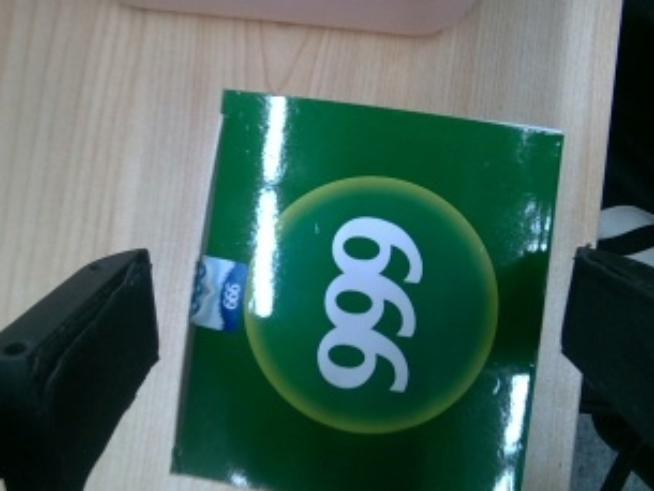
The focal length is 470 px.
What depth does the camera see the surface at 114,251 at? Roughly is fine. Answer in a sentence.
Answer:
That's 18 cm.
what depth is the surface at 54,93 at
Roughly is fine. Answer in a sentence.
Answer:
It's roughly 18 cm from the lens.
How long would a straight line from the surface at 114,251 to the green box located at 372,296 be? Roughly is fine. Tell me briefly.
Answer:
12 cm or so.
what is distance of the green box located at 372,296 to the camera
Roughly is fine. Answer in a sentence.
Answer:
It's roughly 10 cm from the lens.
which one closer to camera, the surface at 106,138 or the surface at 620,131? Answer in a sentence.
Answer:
The surface at 106,138 is closer.
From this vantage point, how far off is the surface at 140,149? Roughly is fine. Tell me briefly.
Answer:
Around 18 cm.
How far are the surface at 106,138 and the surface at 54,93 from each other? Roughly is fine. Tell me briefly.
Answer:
Estimated: 3 cm.
